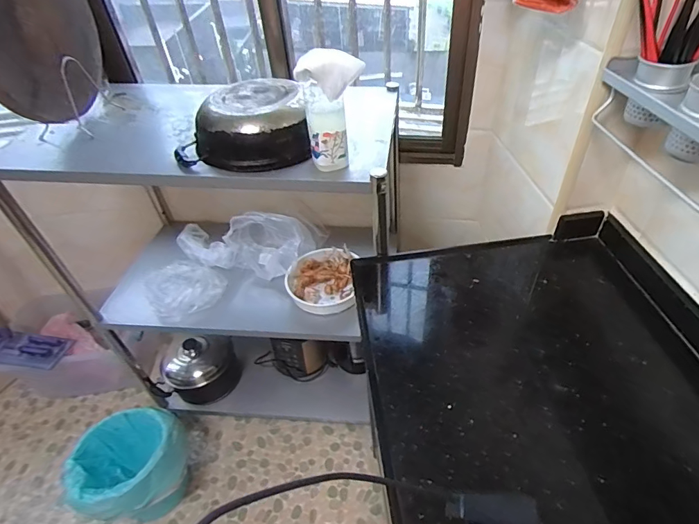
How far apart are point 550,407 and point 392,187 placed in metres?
0.803

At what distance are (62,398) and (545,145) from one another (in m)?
1.755

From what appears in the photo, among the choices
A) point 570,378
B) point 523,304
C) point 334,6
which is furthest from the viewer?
point 334,6

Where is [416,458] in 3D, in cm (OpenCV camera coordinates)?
(9.2, 26.5, 55.6)

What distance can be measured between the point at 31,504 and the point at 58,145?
3.590 feet

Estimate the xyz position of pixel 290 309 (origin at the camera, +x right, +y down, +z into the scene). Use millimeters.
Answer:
(-158, 132, 1179)

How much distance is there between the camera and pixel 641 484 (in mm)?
514

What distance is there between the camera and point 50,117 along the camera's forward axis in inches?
35.03

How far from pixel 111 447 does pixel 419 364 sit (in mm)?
1019

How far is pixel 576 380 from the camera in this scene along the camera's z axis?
2.010 ft

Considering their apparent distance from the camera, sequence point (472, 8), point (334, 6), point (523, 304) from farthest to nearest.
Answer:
point (334, 6), point (472, 8), point (523, 304)

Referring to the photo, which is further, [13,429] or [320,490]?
[13,429]

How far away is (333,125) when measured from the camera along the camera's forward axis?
714 mm

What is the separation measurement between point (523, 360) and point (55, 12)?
41.96 inches

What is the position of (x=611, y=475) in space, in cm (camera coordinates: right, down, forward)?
(34.8, 28.2, 51.8)

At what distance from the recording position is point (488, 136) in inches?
43.27

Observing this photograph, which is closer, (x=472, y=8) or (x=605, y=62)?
(x=605, y=62)

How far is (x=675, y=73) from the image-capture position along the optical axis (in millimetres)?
535

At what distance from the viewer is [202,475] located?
1.390m

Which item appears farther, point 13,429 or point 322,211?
point 13,429

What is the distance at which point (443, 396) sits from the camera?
2.035 feet

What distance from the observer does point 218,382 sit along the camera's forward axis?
149.1 centimetres

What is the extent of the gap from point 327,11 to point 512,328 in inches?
46.78
